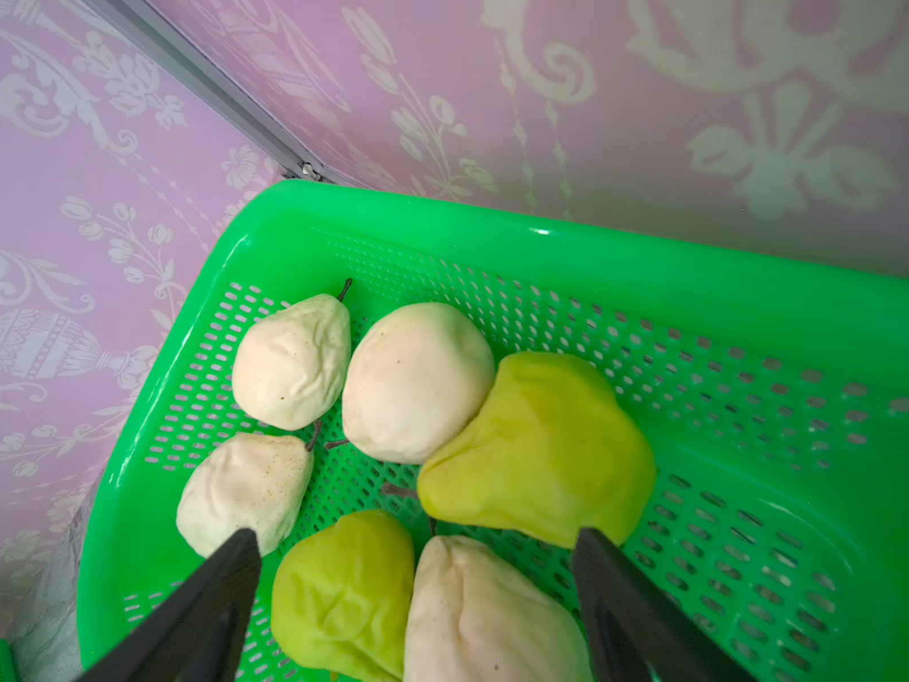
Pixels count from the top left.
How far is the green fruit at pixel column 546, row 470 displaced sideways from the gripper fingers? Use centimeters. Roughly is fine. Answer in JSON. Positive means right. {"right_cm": 4}
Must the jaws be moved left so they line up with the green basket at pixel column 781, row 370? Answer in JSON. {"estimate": false}
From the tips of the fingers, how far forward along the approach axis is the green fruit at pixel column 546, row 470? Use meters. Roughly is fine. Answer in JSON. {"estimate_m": 0.03}
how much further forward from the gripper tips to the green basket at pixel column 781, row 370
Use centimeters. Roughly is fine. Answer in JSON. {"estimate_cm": 2}
